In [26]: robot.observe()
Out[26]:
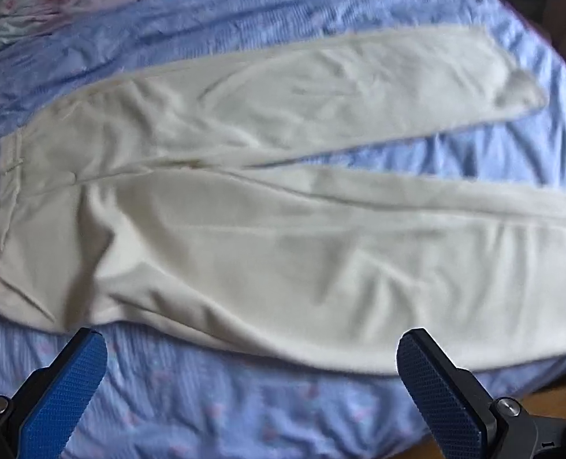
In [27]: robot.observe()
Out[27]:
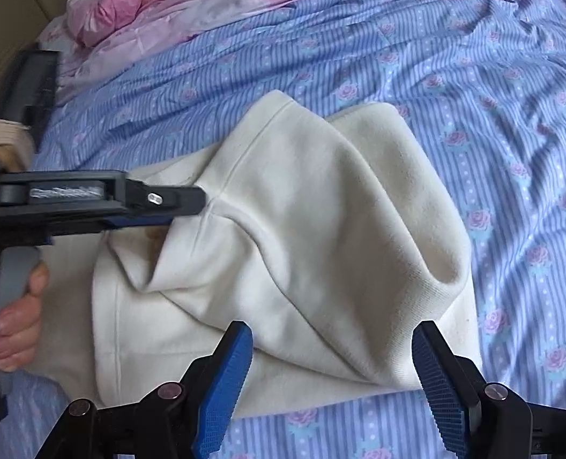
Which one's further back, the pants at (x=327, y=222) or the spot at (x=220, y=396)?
The pants at (x=327, y=222).

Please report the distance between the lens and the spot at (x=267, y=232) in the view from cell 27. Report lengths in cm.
23.7cm.

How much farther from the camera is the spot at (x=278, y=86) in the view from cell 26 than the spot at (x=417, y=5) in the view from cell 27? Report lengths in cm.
15.1cm.

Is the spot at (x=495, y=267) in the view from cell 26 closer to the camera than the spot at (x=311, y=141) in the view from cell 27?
Nope.

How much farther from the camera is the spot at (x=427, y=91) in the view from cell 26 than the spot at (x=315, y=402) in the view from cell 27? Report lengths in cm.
29.7cm.

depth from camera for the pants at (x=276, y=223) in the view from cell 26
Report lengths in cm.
41.5cm.

